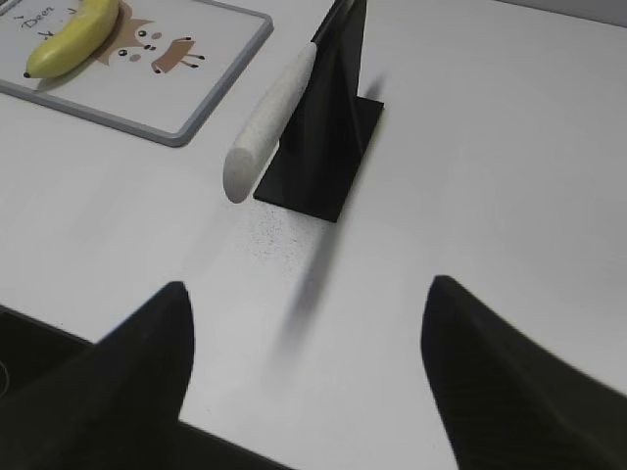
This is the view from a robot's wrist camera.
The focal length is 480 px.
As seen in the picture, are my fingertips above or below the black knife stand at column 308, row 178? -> below
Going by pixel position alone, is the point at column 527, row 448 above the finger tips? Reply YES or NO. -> NO
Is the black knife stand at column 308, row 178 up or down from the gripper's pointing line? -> down
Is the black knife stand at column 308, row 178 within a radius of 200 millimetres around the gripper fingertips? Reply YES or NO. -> NO
